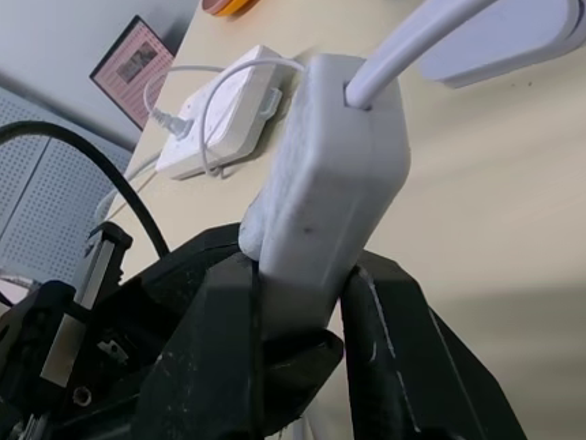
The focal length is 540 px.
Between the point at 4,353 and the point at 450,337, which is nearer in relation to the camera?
the point at 450,337

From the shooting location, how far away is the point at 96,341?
5.84 inches

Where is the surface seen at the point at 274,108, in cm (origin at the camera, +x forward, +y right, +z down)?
(39.3, -1.4, -8.1)

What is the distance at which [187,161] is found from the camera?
0.440 m

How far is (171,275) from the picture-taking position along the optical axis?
143 millimetres

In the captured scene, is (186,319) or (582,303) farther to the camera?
(582,303)

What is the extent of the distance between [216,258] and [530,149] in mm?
132

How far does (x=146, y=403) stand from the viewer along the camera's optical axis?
6.4 cm

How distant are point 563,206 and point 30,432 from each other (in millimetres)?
172

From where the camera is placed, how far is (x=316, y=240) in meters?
0.077

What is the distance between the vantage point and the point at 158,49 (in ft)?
3.242

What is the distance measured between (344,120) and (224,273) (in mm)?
28

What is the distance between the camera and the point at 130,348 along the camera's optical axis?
6.08 inches

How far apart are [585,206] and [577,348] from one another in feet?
0.150

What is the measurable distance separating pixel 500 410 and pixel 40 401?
11.1cm

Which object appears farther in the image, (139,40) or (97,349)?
(139,40)

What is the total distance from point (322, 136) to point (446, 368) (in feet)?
0.107

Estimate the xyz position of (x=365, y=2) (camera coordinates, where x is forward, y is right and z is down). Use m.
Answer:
(0.363, 0.048, -0.145)

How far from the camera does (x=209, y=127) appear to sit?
0.405m

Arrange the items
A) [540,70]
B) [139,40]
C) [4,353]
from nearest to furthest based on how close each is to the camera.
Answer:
[4,353] → [540,70] → [139,40]

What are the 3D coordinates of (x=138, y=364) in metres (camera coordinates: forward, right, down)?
(0.156, -0.046, 0.043)

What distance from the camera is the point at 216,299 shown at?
0.242ft

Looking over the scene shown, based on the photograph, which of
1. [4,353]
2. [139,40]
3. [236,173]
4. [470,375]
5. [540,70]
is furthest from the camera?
[139,40]
